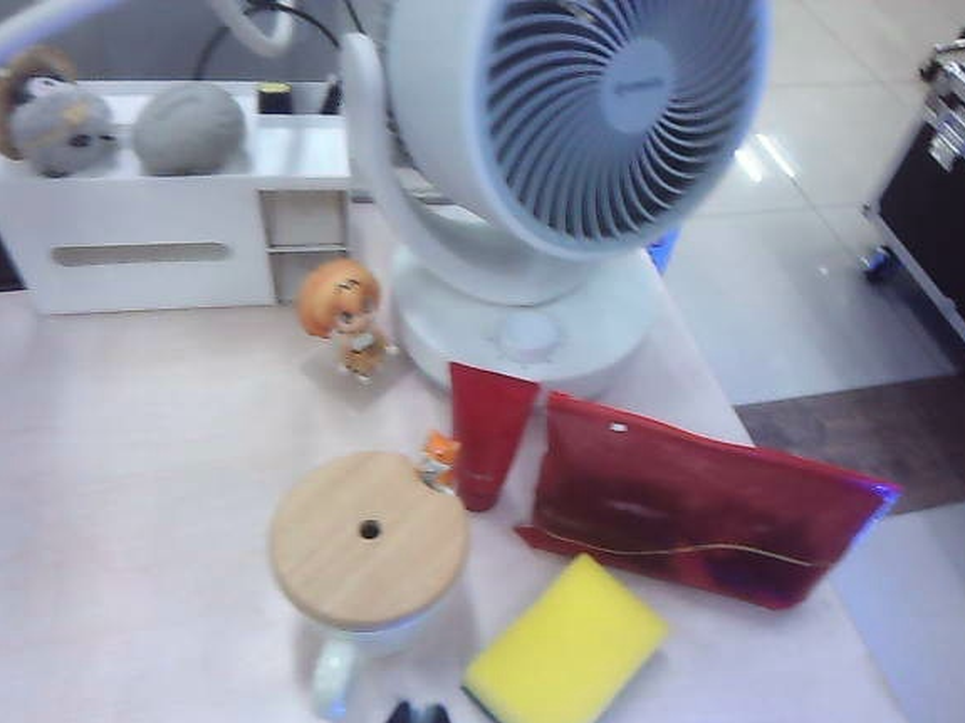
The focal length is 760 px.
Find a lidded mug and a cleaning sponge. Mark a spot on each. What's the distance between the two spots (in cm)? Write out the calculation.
Lidded mug: pixel (366, 544), depth ≈ 39.7 cm
Cleaning sponge: pixel (564, 660), depth ≈ 42.2 cm
Offset across the image ≈ 12.6 cm
Depth offset = 42.2 - 39.7 = 2.5 cm
Total distance = sqrt(offset across the image^2 + depth offset^2) = sqrt(12.6^2 + 2.5^2) = 12.8 cm
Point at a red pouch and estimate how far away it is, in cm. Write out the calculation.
Position in the image: (698, 522)
Edge pixels: (540, 469), (848, 548)
Size in pixels = sqrt((848 - 540)^2 + (548 - 469)^2) = 318 px
True size ≈ 18.6 cm
Distance = focal length * true size / size in pixels = 760 * 18.6 / 318 = 44.5 cm
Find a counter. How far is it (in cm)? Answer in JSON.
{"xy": [113, 505], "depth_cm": 48.7}
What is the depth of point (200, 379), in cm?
55.7
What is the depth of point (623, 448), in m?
0.45
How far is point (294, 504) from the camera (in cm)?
40.9
